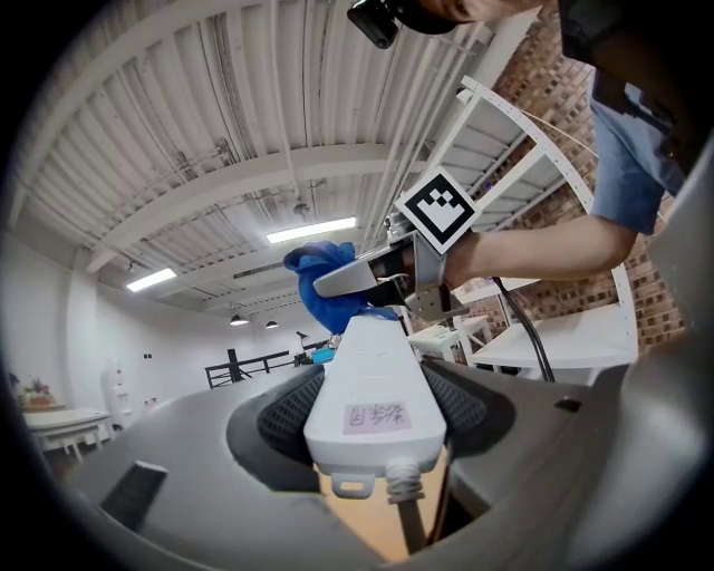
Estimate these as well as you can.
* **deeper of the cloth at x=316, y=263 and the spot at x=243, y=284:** spot at x=243, y=284
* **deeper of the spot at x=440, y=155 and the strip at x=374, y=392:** spot at x=440, y=155
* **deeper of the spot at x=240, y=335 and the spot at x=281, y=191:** spot at x=240, y=335
